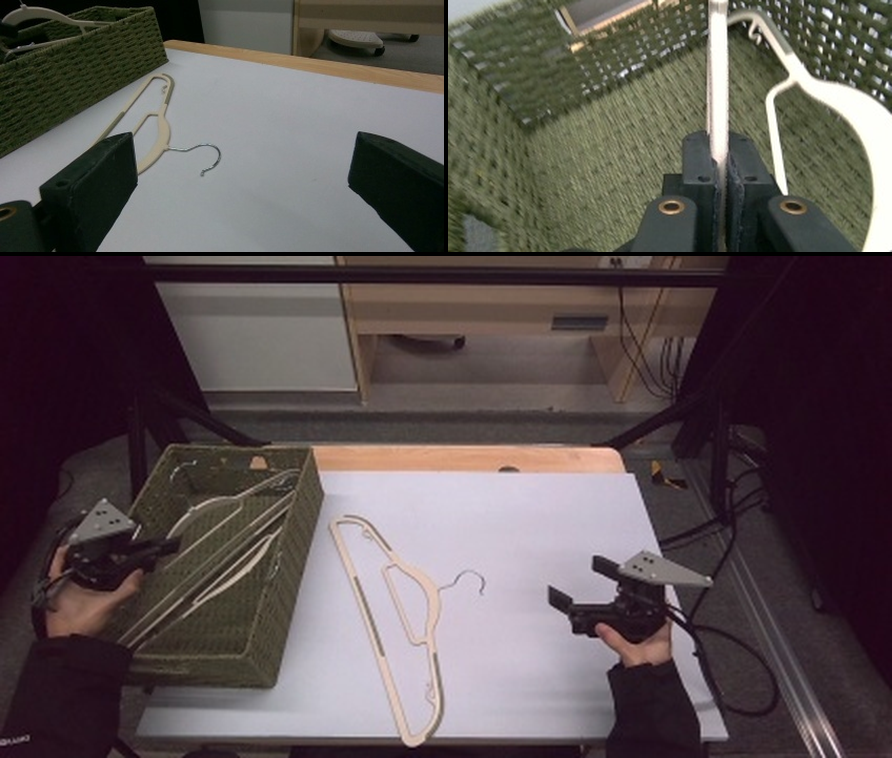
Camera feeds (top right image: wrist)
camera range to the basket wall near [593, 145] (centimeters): 29.4
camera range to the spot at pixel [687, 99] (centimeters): 30.2
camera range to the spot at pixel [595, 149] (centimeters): 29.0
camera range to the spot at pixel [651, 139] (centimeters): 28.4
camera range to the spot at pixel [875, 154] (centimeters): 14.7
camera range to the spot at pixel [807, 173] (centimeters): 23.4
